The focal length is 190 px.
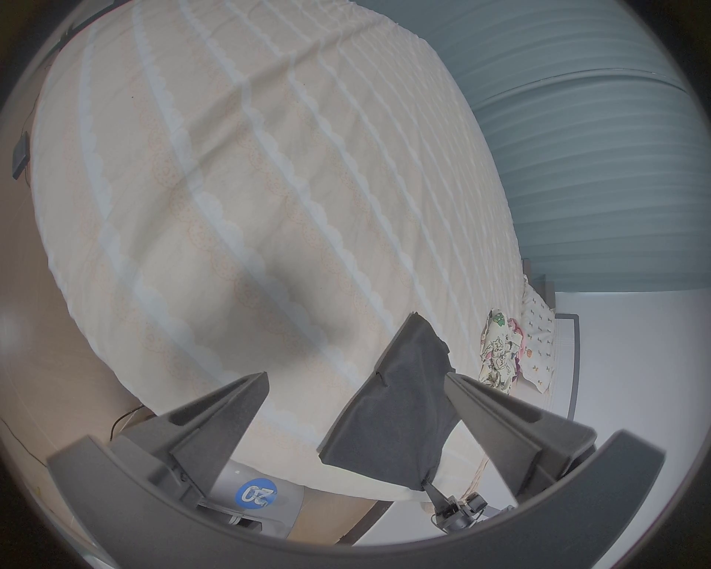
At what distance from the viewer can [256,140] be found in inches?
5.35

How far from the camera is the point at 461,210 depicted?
0.391 metres

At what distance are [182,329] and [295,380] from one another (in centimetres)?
10.1

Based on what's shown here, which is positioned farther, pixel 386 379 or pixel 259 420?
pixel 386 379

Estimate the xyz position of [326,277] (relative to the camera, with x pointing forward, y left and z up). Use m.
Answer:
(0.181, 0.027, 0.007)

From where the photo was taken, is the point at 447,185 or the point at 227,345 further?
the point at 447,185

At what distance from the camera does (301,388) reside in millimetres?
161

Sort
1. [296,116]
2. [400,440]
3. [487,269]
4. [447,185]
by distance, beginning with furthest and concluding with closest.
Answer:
1. [487,269]
2. [447,185]
3. [400,440]
4. [296,116]

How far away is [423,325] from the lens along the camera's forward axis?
24.8 centimetres

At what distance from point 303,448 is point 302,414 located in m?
0.043

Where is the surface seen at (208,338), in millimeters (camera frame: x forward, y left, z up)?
(117, 107, -40)

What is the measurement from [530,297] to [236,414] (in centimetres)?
161.0

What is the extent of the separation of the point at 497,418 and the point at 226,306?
6.59 inches

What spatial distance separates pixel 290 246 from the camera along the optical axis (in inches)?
6.30

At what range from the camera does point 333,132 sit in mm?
186

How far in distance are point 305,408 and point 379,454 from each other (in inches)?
5.70

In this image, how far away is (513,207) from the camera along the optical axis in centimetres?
113.7

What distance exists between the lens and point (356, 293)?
0.204 meters

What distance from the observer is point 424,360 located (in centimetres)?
25.6

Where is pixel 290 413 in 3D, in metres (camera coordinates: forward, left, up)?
(0.152, 0.059, -0.118)

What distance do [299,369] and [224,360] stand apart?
0.065 metres

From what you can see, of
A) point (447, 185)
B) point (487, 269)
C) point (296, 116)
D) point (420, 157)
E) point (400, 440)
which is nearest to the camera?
point (296, 116)
